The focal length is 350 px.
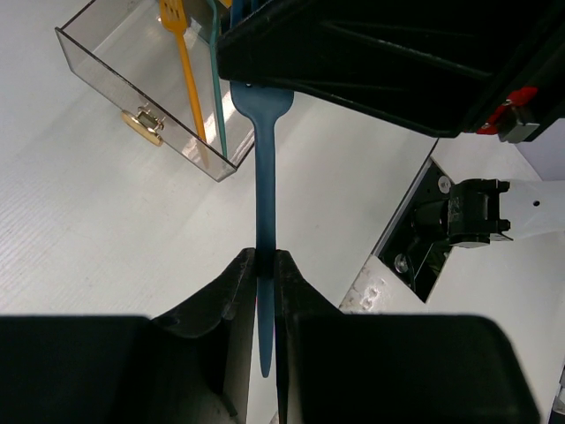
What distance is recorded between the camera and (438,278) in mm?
556

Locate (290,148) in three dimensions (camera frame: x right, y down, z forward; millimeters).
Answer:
(16, -93, 466)

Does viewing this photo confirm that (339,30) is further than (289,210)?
No

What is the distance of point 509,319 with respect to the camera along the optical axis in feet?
2.048

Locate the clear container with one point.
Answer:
(106, 75)

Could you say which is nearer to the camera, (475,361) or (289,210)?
(475,361)

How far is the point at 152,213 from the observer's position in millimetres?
382

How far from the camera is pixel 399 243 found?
52.4 centimetres

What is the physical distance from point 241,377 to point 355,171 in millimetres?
439

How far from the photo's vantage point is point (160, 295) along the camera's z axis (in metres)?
0.375

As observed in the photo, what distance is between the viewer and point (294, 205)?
1.505 feet

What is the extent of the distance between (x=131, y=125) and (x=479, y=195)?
396 mm

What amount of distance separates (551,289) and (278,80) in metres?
0.822

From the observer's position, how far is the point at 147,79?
0.395m

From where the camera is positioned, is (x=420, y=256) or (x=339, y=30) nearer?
(x=339, y=30)

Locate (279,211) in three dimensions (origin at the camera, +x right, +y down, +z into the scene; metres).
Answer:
(0.001, -0.008, 0.449)

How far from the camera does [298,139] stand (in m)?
0.473

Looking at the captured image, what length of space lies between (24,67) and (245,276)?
1.239 ft
